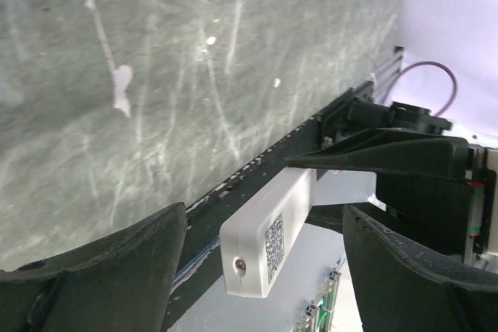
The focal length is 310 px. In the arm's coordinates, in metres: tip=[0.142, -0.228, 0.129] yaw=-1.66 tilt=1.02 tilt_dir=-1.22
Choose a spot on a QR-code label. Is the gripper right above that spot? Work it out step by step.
QR-code label: at (275, 241)
Going straight down, the gripper lands at: (259, 209)
Offset right in the image ≈ -0.002 m
Offset up in the image ≈ -0.013 m
Image right, in the arm's axes = (cos(yaw), sin(yaw)) = (cos(-1.66), sin(-1.66)) = (-0.089, -0.996)
Image up, in the arm's axes = (-sin(yaw), cos(yaw)) = (0.996, -0.089)
Move = offset right * image right + offset up * image up = -0.002 * (-0.089, -0.996) + (-0.013) * (0.996, -0.089) = (-0.013, 0.003) m
Goal = tip + move = (0.142, -0.228) + (-0.013, 0.003) = (0.129, -0.225) m
Distance to move = sqrt((-0.013)^2 + 0.003^2) = 0.013 m
Lined up (within 0.02 m)? 0.013 < 0.02, so yes
